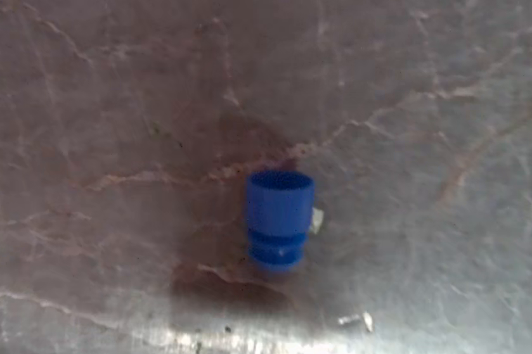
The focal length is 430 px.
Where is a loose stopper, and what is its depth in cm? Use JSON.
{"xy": [281, 220], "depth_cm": 9.4}
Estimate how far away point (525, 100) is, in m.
0.096
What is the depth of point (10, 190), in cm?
11.3
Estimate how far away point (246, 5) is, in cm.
9.7
